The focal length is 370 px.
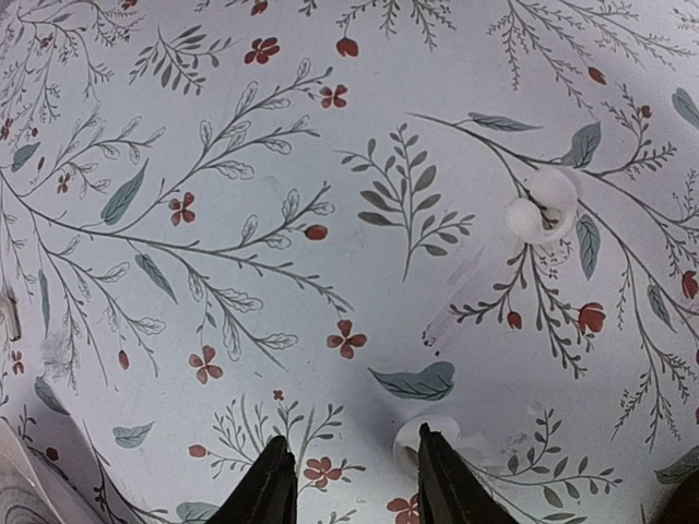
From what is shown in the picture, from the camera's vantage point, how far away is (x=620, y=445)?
0.339 feet

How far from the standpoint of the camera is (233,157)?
14.0 centimetres

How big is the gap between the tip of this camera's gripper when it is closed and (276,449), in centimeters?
2.3

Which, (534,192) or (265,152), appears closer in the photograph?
(534,192)

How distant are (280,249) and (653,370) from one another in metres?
0.151

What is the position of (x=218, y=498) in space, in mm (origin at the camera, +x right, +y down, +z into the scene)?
(-52, 94, 120)

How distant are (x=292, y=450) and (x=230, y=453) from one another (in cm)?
2.5

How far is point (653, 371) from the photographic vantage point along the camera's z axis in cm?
10.6

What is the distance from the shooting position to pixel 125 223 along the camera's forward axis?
0.143 m

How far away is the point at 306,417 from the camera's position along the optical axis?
122mm

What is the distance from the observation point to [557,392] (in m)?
0.111

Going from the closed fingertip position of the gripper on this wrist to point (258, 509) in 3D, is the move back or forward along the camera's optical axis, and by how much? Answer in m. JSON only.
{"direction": "back", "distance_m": 0.033}

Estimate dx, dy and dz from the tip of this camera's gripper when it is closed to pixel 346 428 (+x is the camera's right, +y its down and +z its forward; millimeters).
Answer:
(-3, 6, 26)

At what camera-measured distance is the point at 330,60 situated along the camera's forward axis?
141mm

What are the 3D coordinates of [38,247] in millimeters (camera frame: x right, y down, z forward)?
(-167, -7, 151)

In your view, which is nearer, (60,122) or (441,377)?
(441,377)

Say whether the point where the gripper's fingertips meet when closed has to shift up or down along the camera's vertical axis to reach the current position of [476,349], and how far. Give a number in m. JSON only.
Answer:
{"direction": "up", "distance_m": 0.022}

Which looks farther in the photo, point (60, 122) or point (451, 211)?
point (60, 122)

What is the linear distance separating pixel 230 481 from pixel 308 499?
0.102 ft

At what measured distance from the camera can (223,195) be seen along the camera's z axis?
0.138 m

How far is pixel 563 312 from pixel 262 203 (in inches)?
4.55

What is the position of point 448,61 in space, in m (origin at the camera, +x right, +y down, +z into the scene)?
(0.040, -0.081, 0.134)

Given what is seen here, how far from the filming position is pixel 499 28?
0.134 metres

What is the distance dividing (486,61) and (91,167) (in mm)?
191

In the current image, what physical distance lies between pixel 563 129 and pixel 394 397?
0.392ft
